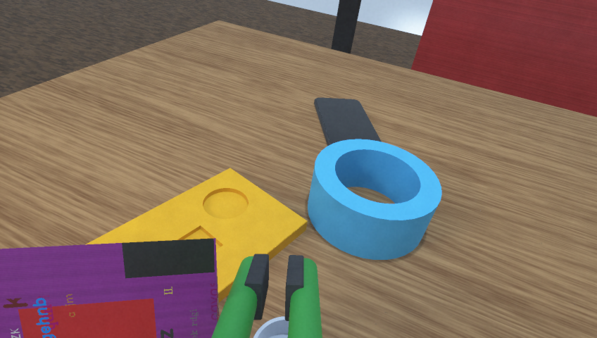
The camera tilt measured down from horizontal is 37 deg.
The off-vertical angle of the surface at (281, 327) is 4 deg.
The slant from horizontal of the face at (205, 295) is 68 deg.
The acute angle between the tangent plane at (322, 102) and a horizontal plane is 0 deg.
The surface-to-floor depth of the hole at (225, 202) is 0.5 cm.
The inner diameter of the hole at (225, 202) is 4.0 cm.
